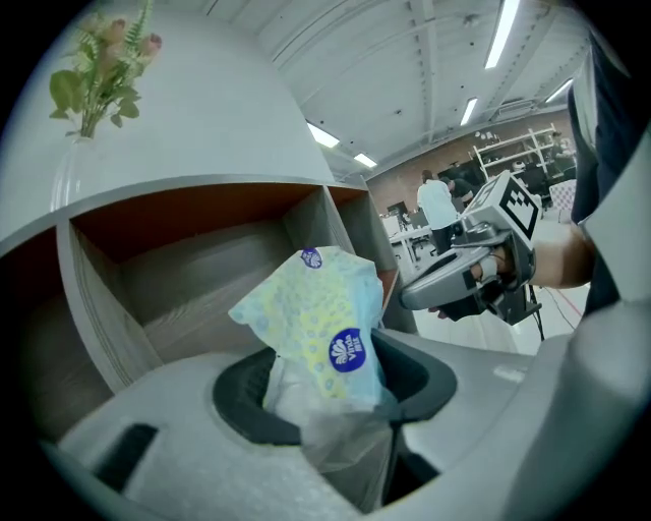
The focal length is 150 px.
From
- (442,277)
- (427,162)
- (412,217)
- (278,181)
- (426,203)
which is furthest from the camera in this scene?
(427,162)

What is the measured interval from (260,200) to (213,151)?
185 mm

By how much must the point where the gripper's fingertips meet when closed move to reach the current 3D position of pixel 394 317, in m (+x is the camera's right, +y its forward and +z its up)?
(0.243, 0.430, -0.172)

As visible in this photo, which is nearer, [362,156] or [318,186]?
[318,186]

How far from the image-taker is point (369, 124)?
2235 millimetres

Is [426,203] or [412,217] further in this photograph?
[412,217]

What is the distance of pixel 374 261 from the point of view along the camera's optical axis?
20.40 inches

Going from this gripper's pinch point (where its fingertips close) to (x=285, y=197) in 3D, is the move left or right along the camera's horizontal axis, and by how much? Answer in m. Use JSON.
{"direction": "left", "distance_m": 0.079}

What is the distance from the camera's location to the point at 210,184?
0.11 meters

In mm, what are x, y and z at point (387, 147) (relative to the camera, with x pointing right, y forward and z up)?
(1482, 3238, 2844)

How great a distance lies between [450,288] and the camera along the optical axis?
118 millimetres

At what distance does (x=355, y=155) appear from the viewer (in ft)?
10.64

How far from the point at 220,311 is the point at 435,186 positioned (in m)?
2.40

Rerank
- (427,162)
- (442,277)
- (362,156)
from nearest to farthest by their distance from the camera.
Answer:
(442,277), (362,156), (427,162)

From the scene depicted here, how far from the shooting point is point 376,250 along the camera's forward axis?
503 mm

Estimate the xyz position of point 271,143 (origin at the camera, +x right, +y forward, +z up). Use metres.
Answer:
(-0.159, 0.353, 0.321)

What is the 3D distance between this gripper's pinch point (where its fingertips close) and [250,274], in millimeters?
200

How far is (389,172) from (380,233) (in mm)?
4643

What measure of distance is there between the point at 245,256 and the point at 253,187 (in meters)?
0.13

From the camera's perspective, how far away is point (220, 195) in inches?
5.39

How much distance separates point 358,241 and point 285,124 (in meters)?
0.49

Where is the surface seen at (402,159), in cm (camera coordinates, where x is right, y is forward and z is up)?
(216.8, 378.7, 294.3)

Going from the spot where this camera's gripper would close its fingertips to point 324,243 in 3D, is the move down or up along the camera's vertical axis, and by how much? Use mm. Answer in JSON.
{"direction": "up", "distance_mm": 83}

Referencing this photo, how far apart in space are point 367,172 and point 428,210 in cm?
311.7

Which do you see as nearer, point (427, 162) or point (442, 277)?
point (442, 277)

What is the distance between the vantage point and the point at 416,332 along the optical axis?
51.6 cm

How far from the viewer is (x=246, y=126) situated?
29.5cm
